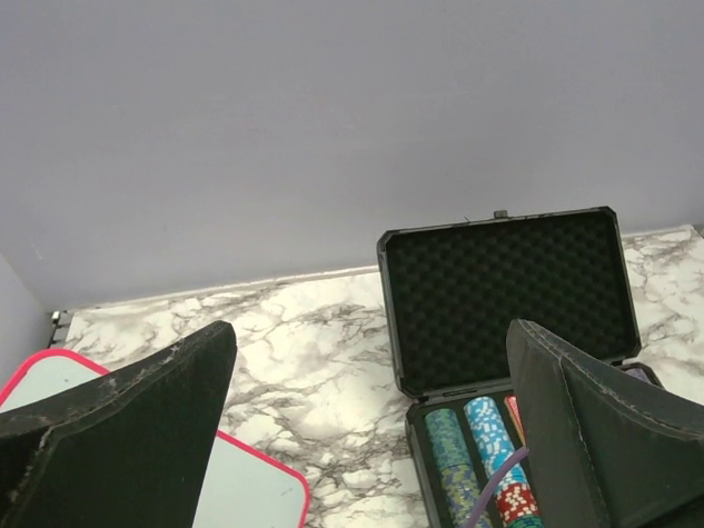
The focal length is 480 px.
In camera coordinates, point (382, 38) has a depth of 57 cm.
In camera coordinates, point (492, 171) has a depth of 73 cm.
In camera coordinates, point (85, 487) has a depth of 8 cm.
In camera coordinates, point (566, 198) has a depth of 79 cm.
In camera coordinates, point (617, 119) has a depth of 70 cm.
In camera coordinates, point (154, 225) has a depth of 71 cm.
